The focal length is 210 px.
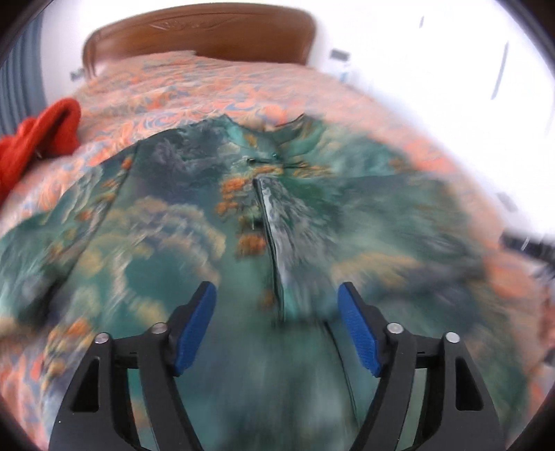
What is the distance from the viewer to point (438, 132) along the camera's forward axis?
4.057 feet

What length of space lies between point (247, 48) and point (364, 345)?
75.37 inches

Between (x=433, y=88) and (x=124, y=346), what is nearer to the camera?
(x=124, y=346)

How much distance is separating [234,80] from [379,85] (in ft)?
5.880

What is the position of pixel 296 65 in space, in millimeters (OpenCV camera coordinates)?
(182, -1386, 1396)

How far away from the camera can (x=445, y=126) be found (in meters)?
1.152

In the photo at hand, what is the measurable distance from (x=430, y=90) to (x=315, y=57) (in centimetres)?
107.9

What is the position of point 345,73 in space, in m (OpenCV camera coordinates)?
(0.709, -1.592, 1.648)

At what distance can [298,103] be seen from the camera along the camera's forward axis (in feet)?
1.970

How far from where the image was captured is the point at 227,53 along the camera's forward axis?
122.6cm

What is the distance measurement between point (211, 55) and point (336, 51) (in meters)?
1.162

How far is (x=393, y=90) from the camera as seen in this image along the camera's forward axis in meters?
1.554

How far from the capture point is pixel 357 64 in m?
1.581

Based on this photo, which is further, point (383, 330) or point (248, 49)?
point (248, 49)

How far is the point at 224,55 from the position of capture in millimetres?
1232

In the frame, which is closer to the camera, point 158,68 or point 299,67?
point 158,68

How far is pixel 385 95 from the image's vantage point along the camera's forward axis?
1.662 meters
